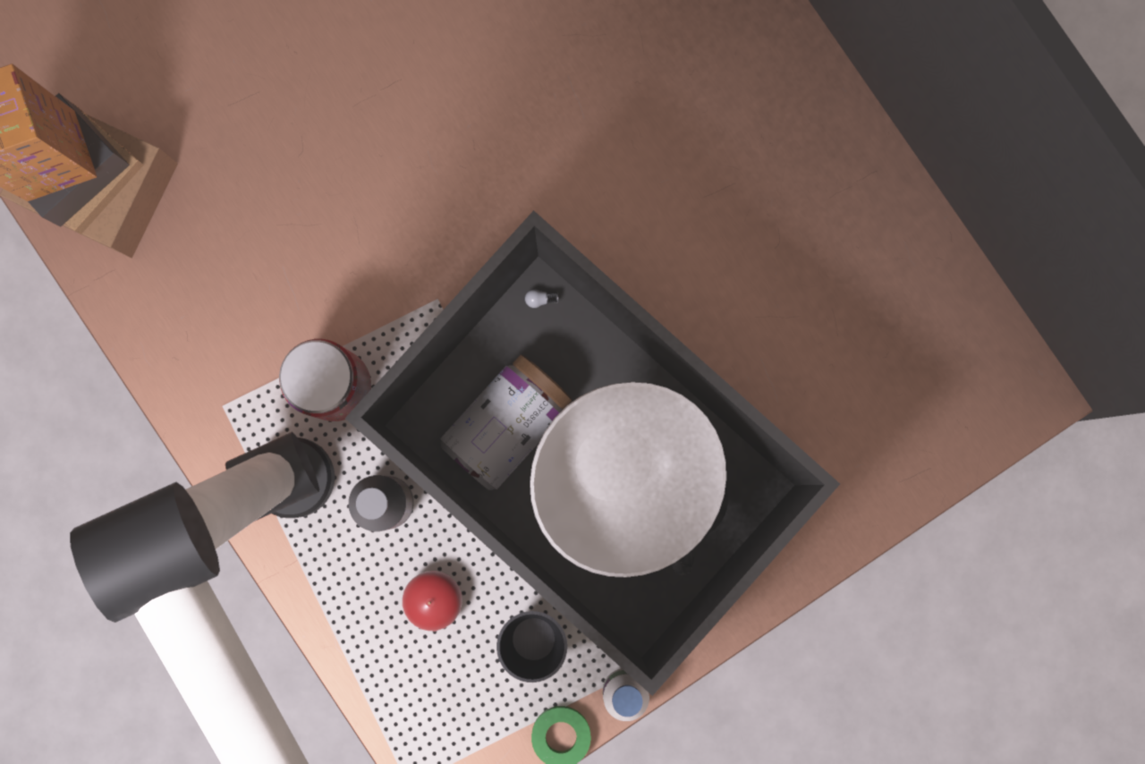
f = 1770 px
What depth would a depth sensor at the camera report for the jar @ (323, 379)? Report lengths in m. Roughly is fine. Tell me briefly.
1.7 metres or so.
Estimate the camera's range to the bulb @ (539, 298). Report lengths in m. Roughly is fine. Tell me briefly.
Approximately 1.8 metres.
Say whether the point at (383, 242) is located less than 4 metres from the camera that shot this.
yes
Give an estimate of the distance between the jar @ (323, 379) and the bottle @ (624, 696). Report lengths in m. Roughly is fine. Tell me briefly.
It comes to 0.4 metres.
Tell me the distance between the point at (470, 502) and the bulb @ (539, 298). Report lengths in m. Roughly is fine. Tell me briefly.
My estimate is 0.2 metres.
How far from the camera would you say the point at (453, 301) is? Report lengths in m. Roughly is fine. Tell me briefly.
1.6 metres or so.
